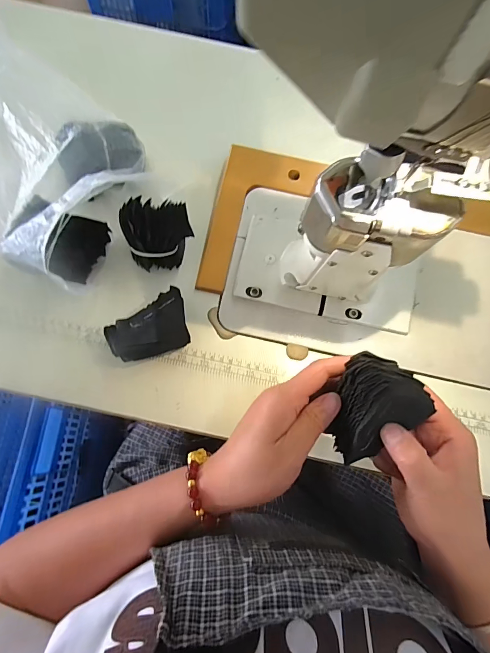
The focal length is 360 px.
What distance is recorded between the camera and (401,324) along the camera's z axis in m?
0.396

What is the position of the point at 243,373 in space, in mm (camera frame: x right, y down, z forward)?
(-2, 51, 383)

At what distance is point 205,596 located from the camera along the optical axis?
19.9 centimetres

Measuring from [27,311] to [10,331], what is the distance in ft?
0.089

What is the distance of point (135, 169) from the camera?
0.407 meters

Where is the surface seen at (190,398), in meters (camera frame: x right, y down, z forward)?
(-0.057, 0.076, 0.372)

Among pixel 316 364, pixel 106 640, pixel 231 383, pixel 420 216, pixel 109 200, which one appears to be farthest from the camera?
pixel 109 200

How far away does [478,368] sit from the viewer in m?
0.397

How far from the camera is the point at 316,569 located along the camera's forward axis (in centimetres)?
21.8

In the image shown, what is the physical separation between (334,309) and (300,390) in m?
0.164

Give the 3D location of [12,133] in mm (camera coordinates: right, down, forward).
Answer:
(-257, -213, 393)

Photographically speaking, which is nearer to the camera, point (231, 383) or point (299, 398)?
point (299, 398)

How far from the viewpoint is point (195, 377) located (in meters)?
0.379

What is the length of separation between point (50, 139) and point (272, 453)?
0.398 m

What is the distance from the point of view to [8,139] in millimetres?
394

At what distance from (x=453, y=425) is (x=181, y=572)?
0.686ft

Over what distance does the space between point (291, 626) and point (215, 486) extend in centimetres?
8.8

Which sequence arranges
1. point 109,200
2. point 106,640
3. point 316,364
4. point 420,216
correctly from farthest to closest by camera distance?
point 109,200 > point 316,364 > point 420,216 > point 106,640

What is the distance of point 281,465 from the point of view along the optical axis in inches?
9.51

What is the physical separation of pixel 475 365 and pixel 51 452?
654 millimetres

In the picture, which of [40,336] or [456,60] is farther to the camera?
[40,336]

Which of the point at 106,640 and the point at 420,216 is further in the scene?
the point at 420,216

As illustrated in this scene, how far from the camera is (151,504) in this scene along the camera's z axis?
263 mm
